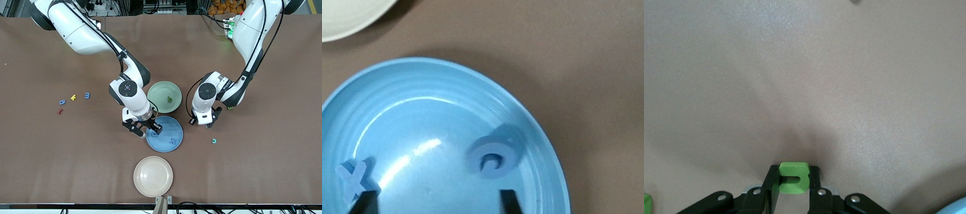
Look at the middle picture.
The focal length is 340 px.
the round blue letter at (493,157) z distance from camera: 228 mm
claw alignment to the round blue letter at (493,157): right by 34 mm; up by 1 mm
